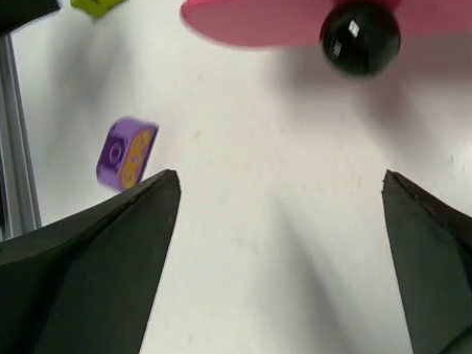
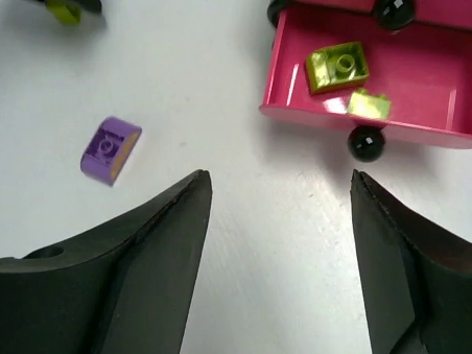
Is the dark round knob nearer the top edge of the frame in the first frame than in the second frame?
Yes

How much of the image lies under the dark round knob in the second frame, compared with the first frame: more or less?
Less

